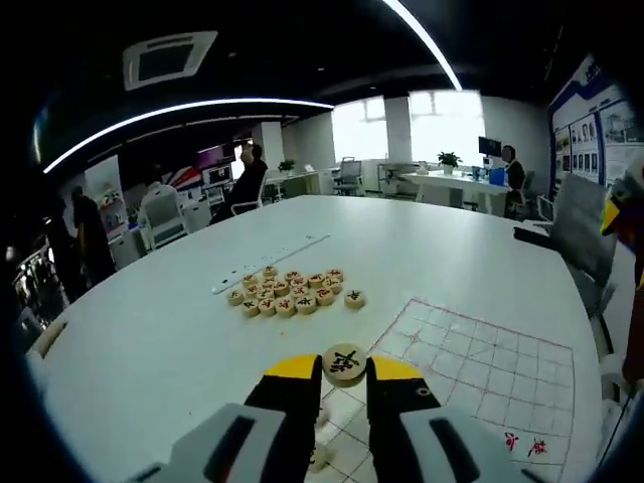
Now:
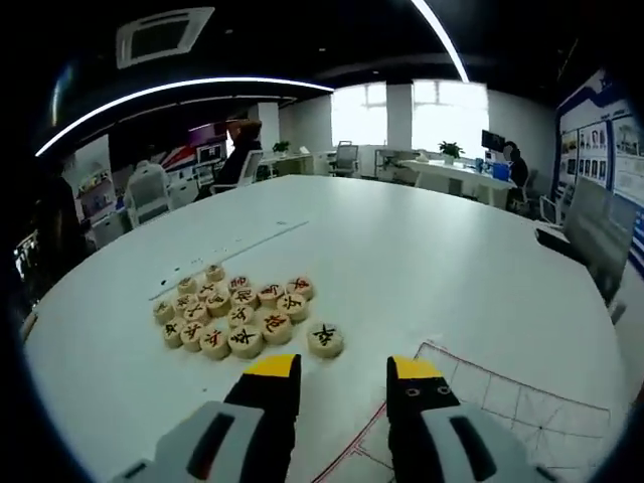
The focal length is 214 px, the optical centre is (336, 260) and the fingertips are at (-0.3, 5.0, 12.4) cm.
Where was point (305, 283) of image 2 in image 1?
[339, 271]
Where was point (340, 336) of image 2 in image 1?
[368, 307]
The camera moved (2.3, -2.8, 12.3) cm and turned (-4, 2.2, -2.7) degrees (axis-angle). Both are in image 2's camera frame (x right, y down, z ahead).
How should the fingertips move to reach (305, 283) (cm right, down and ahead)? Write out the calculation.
In image 1: (339, 271)
Lens distortion: small
Without the rotation = (339, 271) rotated by (4, -2.2, 2.7) degrees = (331, 256)
Parallax in y = 256 − 283 = -27 px
Pixels from centre = 256 − 260 = -4 px
Depth = (focal length × move down − pixels from centre × move ahead) ÷ parallax = (214 × (-2.8) − (-4) × 12.3) ÷ (-27) = (-599.2 − (-49.2)) ÷ (-27) = -550 ÷ (-27) = 20.4 cm
Right of the camera = (x − centre x) × depth ÷ focal length = (305 − 336) × 20.4 ÷ 214 = -3.0 cm
Down from the camera = (y − centre y) × depth ÷ focal length = (283 − 260) × 20.4 ÷ 214 = 2.2 cm
From the fingertips = (right, down, depth) − fingertips = (-3.0, 2.2, 20.4) − (-0.3, 5.0, 12.4) = (-2.7, -2.8, 8.0) cm
Is that point where the fingertips would close? no
